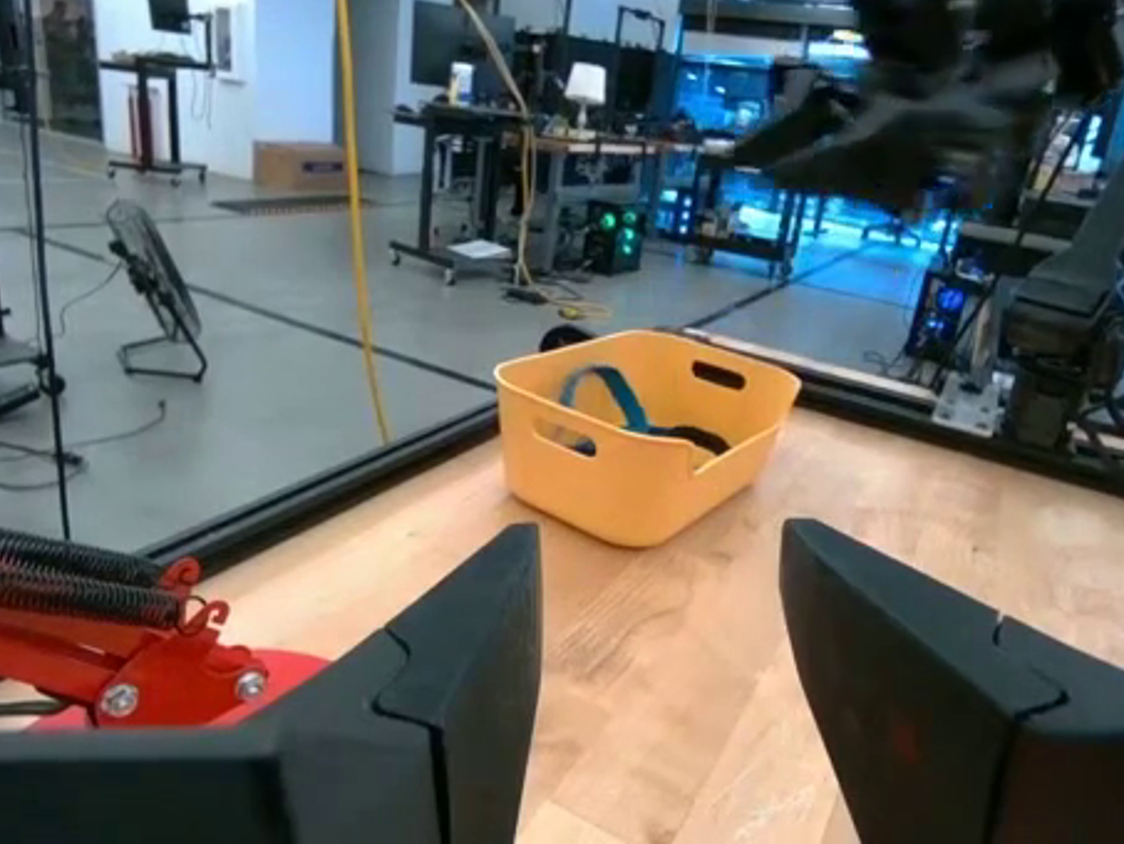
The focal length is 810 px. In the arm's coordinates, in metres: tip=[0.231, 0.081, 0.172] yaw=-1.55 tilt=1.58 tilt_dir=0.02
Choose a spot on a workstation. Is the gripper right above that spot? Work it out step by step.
Workstation: at (720, 574)
Going straight down, the gripper lands: below the image
Error right in the image ≈ 0.092 m
Error up in the image ≈ 0.299 m
Image right, in the arm's axes = (cos(yaw), sin(yaw)) = (cos(-1.55), sin(-1.55)) = (0.021, -1.000)
Image up, in the arm's axes = (-sin(yaw), cos(yaw)) = (1.000, 0.021)
Move = error right · image right + error up · image up = 0.092 · (0.021, -1.000) + 0.299 · (1.000, 0.021) = (0.301, -0.086) m
Goal = tip + move = (0.231, 0.081) + (0.301, -0.086) = (0.532, -0.005) m
Distance to move = √(0.301² + (-0.086)²) = 0.313 m
Lined up (within 0.02 m)? 0.313 ≥ 0.02, so no
